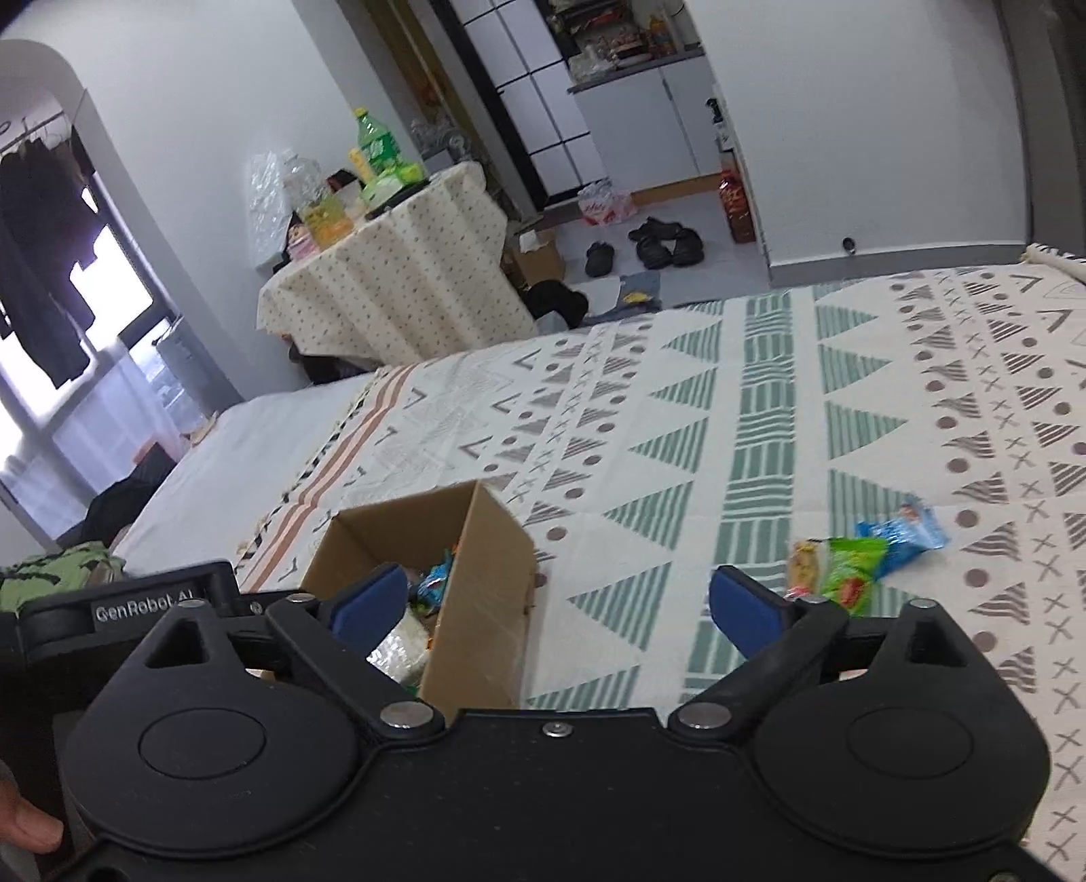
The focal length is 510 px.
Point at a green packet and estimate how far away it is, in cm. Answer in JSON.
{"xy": [839, 570], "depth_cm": 26.5}
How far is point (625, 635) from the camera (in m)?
0.320
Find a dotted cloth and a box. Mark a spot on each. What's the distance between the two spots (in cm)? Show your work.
Dotted cloth: at (416, 286), depth ≈ 93.7 cm
Box: at (541, 264), depth ≈ 204.6 cm
Difference across the image ≈ 49.8 cm
Depth difference = 204.6 − 93.7 = 110.9 cm
Total distance = √(difference across the image² + depth difference²) = √(49.8² + 110.9²) = 121.6 cm
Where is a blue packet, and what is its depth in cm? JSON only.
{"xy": [910, 534], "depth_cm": 25.3}
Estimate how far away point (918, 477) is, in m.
0.300
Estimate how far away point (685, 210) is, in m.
2.199
